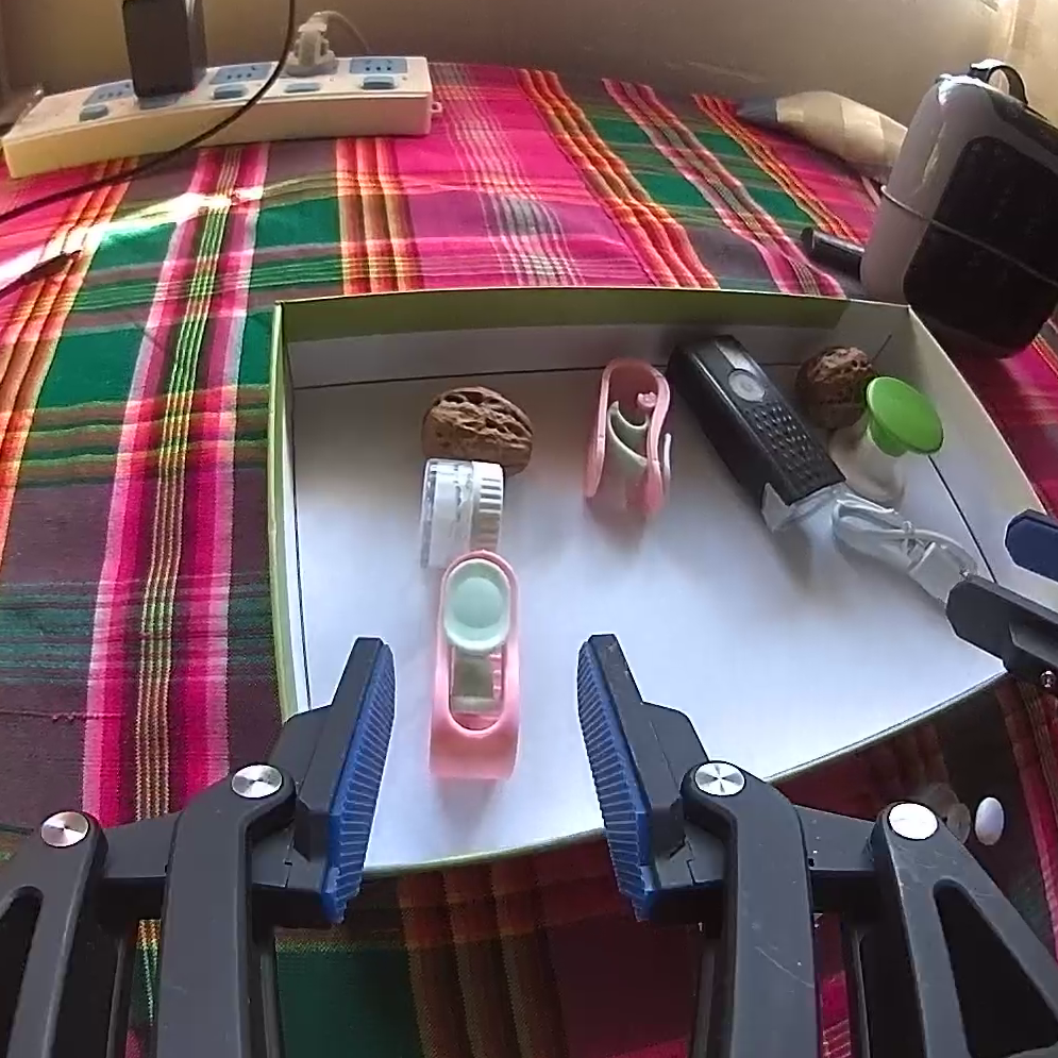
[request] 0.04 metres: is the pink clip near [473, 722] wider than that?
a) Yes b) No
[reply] b
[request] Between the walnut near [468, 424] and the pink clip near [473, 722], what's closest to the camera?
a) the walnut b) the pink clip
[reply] b
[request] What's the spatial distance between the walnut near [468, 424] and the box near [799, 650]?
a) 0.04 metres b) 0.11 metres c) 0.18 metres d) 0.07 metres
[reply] b
